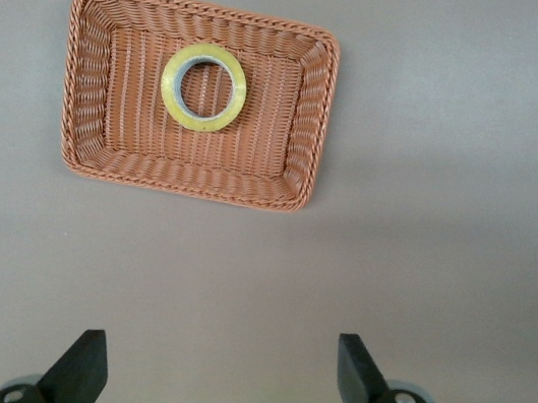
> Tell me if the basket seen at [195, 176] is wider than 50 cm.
no
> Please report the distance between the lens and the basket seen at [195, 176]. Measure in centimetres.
about 56.5 cm
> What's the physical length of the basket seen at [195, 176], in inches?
about 13.5 in
